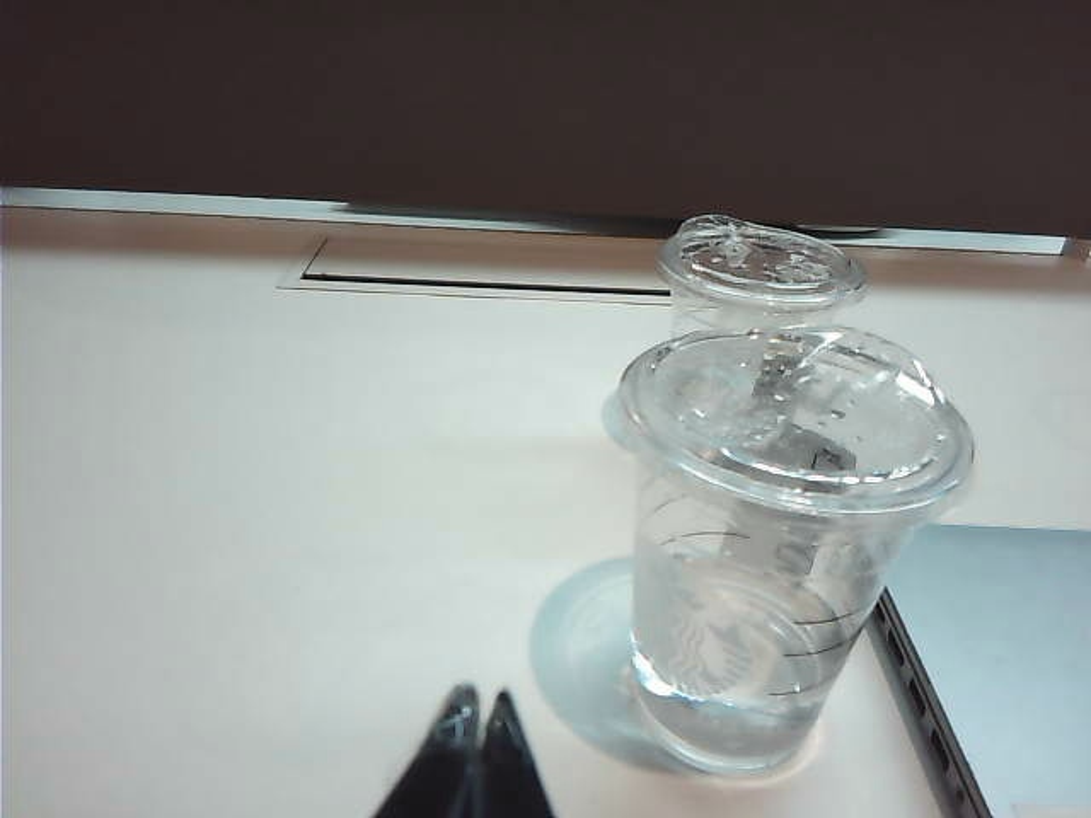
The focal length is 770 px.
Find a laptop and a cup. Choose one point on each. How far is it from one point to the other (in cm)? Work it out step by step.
Laptop: at (982, 614), depth ≈ 29.5 cm
Cup: at (793, 450), depth ≈ 19.7 cm
Offset across the image ≈ 12.1 cm
Depth offset = 29.5 - 19.7 = 9.8 cm
Distance = sqrt(offset across the image^2 + depth offset^2) = sqrt(12.1^2 + 9.8^2) = 15.6 cm
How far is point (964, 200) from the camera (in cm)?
70.2
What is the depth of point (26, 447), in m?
0.390
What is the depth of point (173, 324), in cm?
51.8
